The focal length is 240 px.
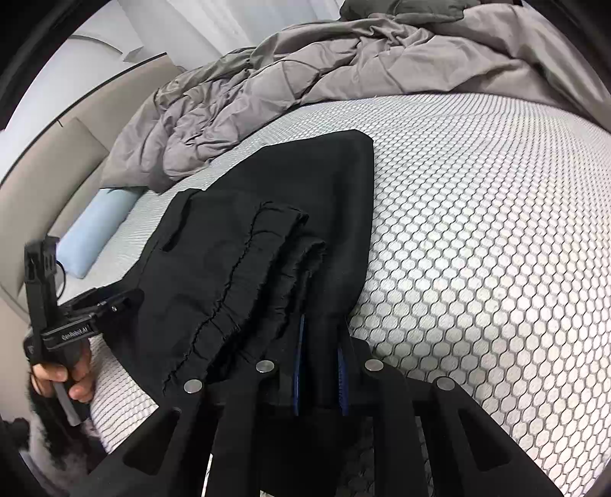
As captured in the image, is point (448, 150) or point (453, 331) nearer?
point (453, 331)

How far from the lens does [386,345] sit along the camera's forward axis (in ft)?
0.376

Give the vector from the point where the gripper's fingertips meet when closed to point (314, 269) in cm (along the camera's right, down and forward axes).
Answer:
(-0.2, -3.3, 0.3)

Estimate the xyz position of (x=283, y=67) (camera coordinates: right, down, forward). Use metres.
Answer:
(-0.072, -0.442, 0.384)

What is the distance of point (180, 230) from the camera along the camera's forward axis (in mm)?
201

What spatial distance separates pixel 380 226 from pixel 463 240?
0.061 metres

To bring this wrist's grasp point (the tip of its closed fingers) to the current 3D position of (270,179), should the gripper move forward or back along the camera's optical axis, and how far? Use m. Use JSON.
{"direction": "forward", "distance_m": 0.062}

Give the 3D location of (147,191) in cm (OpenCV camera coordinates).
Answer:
(-57.4, -24.8, 61.9)

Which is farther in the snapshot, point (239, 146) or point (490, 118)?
point (239, 146)

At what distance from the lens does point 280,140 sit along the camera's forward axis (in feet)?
1.169

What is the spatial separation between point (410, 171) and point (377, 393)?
0.186m

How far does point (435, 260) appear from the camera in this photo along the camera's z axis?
0.429 ft

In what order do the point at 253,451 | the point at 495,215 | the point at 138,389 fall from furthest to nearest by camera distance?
the point at 138,389, the point at 495,215, the point at 253,451

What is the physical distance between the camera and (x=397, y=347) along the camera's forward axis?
111 millimetres

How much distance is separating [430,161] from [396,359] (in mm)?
176

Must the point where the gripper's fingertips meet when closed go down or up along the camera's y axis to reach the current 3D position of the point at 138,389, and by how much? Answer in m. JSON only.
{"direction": "down", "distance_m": 0.088}

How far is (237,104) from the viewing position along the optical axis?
1.420 ft

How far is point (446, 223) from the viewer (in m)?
0.142

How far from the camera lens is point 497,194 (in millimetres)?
135

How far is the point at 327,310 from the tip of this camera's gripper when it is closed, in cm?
1.7

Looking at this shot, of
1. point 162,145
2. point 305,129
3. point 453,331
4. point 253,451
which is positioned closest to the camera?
point 253,451

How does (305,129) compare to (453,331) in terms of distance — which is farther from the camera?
(305,129)

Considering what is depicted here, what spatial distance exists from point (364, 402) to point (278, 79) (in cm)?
56.7

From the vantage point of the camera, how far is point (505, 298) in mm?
98

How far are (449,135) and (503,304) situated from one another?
0.640 feet

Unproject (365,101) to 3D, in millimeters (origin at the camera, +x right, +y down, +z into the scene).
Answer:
(89, -289, 337)

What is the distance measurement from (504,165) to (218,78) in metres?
0.780
